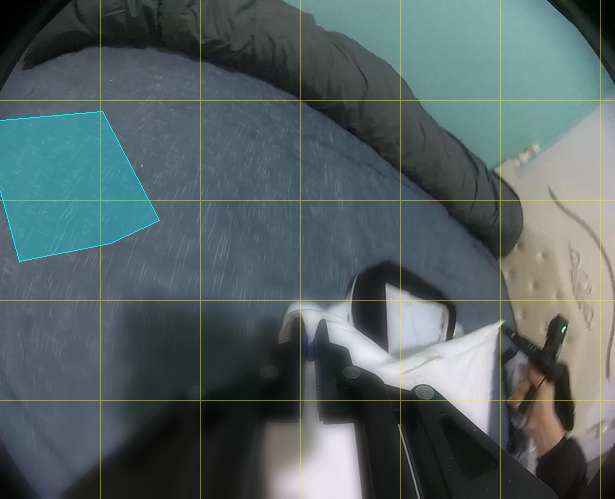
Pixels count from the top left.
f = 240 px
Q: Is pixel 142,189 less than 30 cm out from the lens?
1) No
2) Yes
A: 2) Yes
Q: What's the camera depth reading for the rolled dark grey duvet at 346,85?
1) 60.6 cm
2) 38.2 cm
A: 2) 38.2 cm
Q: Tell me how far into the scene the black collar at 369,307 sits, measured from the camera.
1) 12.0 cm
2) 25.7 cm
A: 2) 25.7 cm
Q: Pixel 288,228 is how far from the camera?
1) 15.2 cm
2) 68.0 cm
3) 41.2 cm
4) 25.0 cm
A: 4) 25.0 cm
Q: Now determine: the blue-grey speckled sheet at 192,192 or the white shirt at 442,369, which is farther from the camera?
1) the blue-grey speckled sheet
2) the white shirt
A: 2) the white shirt
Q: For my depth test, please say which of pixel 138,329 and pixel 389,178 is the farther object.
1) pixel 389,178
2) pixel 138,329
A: 1) pixel 389,178
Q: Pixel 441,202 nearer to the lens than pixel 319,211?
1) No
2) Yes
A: 1) No
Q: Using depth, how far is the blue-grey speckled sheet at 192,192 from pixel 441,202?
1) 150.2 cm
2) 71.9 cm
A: 2) 71.9 cm
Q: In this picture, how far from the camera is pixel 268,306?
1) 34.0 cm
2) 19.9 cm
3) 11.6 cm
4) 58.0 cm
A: 2) 19.9 cm
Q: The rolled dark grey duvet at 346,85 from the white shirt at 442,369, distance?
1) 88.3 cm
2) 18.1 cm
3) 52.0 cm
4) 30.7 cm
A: 3) 52.0 cm
